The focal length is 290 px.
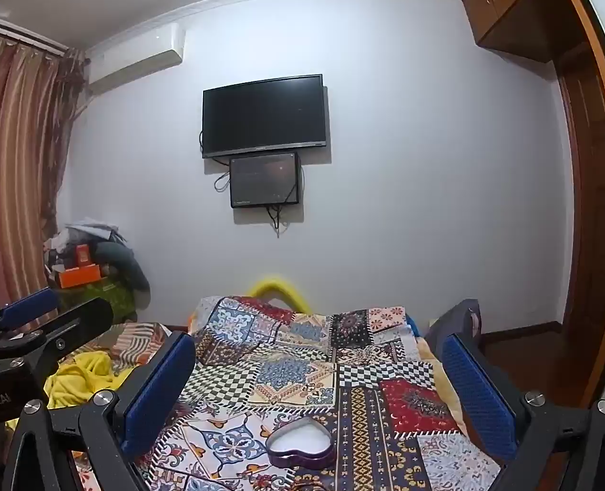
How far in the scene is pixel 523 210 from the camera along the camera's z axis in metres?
1.508

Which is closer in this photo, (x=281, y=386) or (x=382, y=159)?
(x=281, y=386)

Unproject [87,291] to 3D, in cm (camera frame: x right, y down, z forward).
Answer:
(-129.0, 26.2, 140.5)

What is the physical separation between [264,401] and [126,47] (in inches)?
94.72

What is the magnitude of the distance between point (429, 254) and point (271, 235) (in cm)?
93.7

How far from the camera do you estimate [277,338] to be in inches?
34.22

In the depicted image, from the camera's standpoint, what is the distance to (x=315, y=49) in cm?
153.3

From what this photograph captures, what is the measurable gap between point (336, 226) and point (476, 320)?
3.149 feet

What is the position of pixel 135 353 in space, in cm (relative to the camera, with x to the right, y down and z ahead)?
(-71.1, 44.8, 104.3)

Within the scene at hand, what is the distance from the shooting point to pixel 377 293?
1.686 m

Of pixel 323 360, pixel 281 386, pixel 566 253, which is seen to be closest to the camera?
pixel 281 386

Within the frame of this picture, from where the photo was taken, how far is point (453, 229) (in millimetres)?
1585

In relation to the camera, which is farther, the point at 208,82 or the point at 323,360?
the point at 208,82

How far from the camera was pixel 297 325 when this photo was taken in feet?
3.357

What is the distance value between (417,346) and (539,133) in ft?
5.810

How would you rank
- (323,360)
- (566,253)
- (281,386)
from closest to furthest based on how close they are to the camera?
(281,386) → (323,360) → (566,253)

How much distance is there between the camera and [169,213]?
1.762 meters

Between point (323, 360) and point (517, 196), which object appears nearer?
point (323, 360)

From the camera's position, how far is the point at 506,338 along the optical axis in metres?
1.643

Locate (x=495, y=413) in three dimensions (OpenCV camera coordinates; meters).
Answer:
(0.062, 0.054, 0.068)

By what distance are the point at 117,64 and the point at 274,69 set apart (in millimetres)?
1232

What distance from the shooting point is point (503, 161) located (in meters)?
1.486

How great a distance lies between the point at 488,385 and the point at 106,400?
12.5 centimetres
